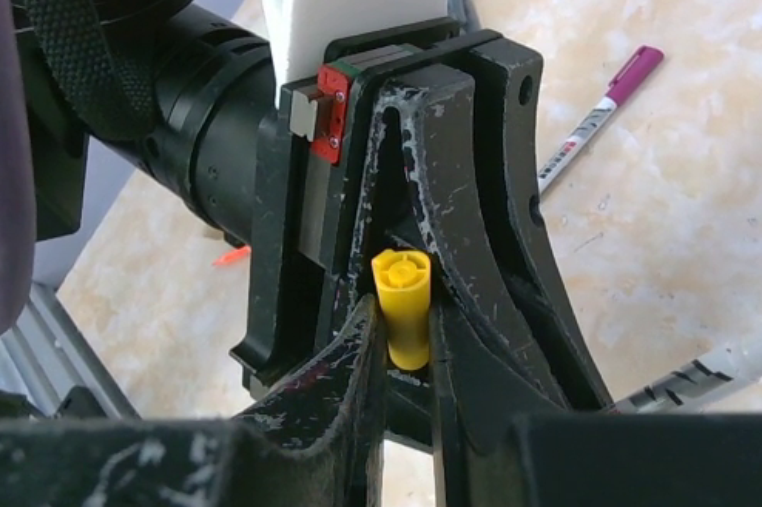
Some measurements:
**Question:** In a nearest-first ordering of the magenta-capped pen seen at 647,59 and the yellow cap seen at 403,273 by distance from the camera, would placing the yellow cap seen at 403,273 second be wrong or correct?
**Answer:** wrong

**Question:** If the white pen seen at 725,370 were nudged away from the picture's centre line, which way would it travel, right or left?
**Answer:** right

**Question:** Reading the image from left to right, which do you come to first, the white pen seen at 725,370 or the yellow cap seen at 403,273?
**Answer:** the yellow cap

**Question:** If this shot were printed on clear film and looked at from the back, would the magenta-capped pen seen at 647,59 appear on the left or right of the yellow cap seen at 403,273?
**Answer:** left

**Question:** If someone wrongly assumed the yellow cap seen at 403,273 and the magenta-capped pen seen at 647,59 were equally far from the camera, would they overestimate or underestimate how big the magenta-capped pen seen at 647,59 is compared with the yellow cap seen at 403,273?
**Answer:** underestimate

